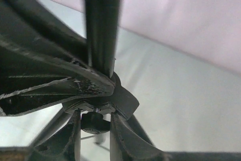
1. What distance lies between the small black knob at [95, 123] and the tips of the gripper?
The distance separating the small black knob at [95, 123] from the fingertips is 16 mm.
